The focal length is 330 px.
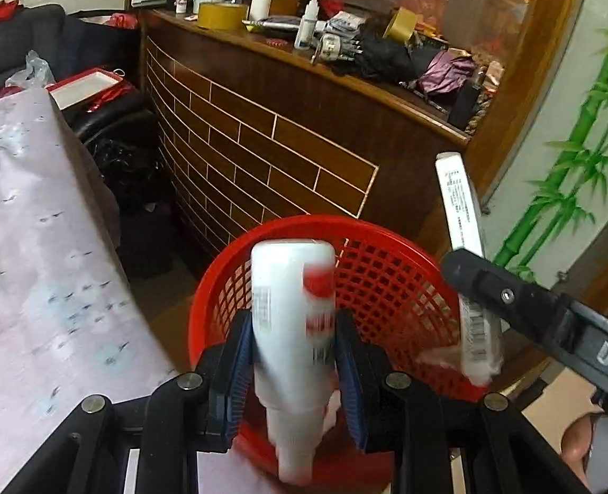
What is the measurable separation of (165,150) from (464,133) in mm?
881

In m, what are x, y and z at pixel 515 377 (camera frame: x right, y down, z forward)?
(0.352, 0.220, 0.426)

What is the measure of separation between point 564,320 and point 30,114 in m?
0.636

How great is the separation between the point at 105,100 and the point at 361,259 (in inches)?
38.34

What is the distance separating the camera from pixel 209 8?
1.657ft

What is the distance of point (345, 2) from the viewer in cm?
51.3

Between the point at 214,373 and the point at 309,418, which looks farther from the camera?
the point at 309,418

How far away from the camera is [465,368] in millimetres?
132

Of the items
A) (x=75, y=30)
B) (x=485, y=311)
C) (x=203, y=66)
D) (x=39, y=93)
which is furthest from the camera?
(x=75, y=30)

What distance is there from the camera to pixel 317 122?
1.629ft

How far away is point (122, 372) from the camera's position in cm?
17.8

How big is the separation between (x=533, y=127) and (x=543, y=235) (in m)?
0.183

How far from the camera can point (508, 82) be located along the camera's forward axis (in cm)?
28.6

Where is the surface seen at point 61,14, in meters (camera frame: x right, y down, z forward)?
(-1.014, -0.965, 0.801)

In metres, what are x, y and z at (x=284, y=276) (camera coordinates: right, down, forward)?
(-0.006, 0.010, 0.107)

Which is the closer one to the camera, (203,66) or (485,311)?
(485,311)

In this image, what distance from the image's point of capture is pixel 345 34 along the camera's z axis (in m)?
0.399

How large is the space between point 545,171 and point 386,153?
27.1 centimetres

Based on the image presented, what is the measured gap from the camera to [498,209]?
495 mm

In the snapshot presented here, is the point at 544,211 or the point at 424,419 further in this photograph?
the point at 544,211

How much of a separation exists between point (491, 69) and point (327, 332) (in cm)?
45.7

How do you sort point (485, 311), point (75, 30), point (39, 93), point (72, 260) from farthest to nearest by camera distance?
point (75, 30)
point (39, 93)
point (72, 260)
point (485, 311)

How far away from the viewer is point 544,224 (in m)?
0.437
